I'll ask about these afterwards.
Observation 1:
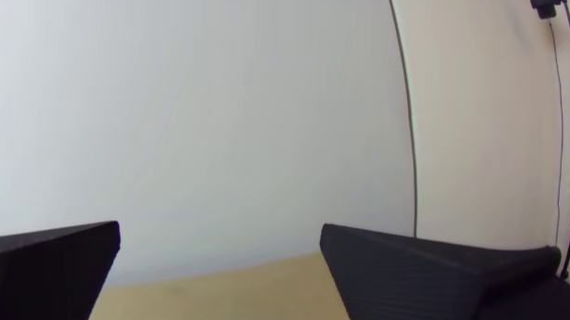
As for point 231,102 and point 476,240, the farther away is point 476,240.
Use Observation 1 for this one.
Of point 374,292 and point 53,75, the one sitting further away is point 53,75.
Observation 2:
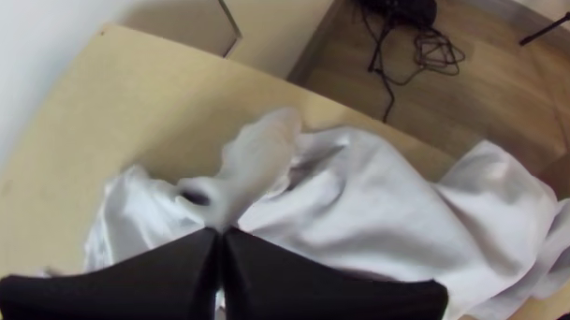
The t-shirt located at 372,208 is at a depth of 0.211 m.
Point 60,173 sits 0.330 m from the camera.
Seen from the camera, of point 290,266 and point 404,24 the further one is point 404,24.
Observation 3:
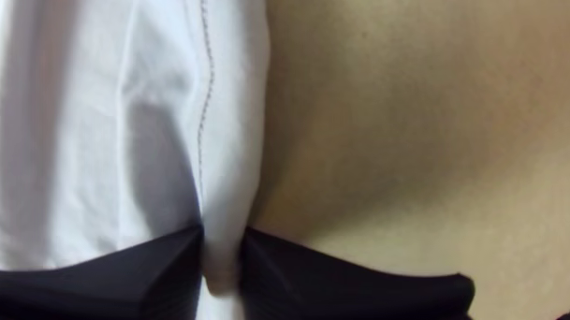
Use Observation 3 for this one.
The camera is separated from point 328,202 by 0.111 m.
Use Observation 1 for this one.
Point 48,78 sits 0.461 m from the camera.
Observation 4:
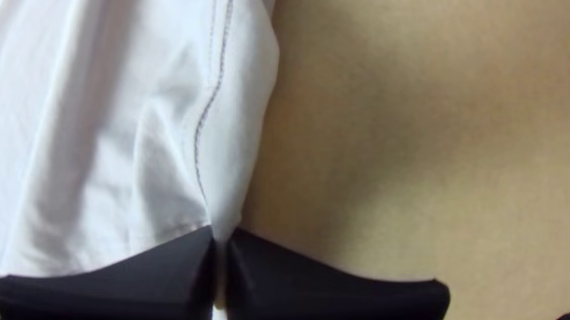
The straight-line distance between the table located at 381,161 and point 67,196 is 0.151 m.
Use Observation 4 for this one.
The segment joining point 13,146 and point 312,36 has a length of 0.179 m.
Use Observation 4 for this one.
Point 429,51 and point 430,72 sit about 0.010 m from each other.
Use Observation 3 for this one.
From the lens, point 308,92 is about 0.104 m away.
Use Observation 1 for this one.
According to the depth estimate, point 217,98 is 0.573 m from the camera.
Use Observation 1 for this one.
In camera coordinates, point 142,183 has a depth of 0.548 m.
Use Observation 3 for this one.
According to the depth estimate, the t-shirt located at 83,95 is 0.103 m from the camera.
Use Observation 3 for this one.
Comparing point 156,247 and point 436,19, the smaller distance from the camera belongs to point 156,247.
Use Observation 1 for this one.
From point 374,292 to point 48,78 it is 0.623 m.
